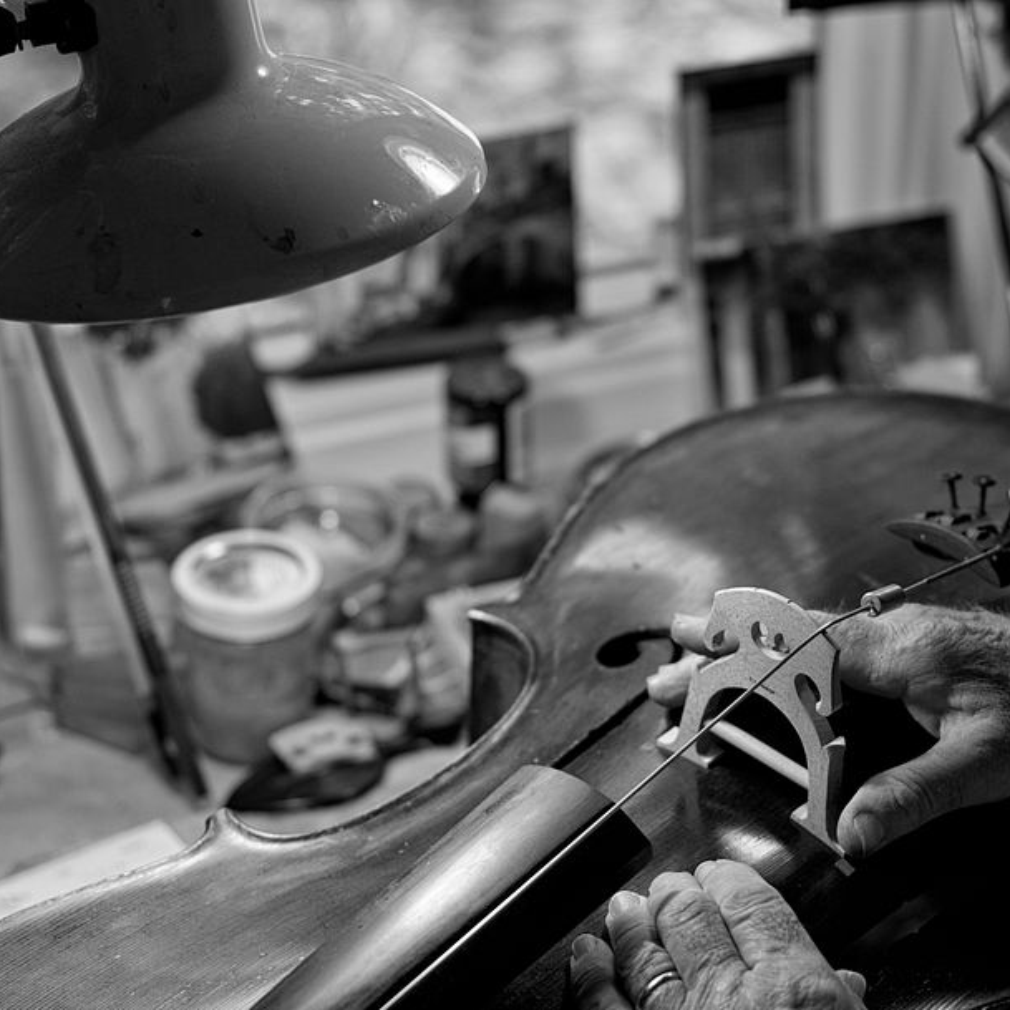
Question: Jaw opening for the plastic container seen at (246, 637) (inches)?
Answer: 3.3 inches wide.

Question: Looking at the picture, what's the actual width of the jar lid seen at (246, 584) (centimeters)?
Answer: 8.4 centimeters wide.

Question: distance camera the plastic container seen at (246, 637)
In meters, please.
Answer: Its depth is about 1.385 meters.

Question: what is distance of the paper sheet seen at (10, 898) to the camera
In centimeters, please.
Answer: It's roughly 120.5 centimeters from the lens.

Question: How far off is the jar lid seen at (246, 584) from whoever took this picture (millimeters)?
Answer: The depth is 1412 millimeters.

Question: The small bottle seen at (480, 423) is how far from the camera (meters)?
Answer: Its depth is about 1.528 meters.

